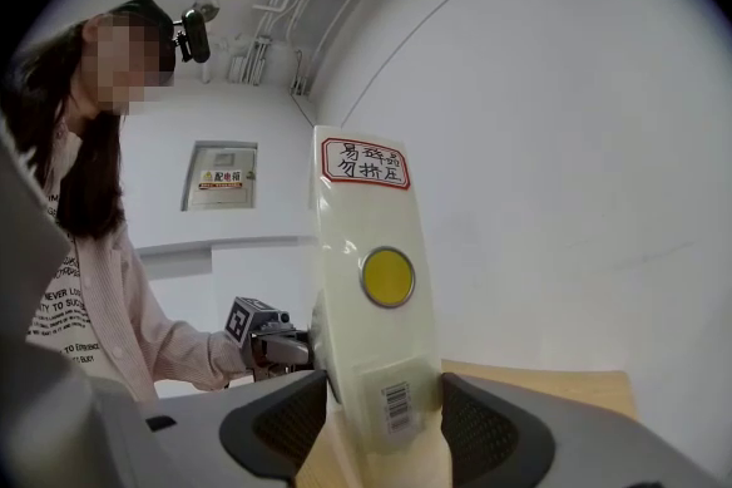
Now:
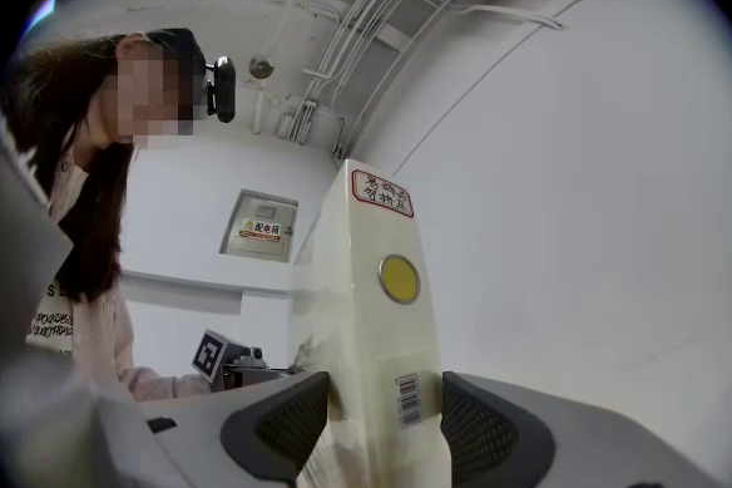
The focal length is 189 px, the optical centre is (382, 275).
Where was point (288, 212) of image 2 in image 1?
[248, 156]
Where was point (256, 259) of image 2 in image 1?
[220, 209]
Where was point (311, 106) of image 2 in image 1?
[264, 42]
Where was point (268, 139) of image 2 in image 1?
[219, 86]
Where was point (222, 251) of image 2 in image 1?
[184, 209]
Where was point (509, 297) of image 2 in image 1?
[487, 203]
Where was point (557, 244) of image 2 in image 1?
[534, 143]
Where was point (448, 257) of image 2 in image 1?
[420, 173]
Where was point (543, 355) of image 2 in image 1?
[526, 260]
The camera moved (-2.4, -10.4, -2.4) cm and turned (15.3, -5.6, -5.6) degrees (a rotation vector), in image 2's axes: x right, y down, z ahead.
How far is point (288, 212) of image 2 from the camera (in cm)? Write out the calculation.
Match in image 1: (248, 156)
Lens distortion: too large to triangulate
Depth ~ 128.8 cm
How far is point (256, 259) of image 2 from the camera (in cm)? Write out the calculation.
Match in image 1: (220, 209)
Lens distortion: too large to triangulate
Depth ~ 105.0 cm
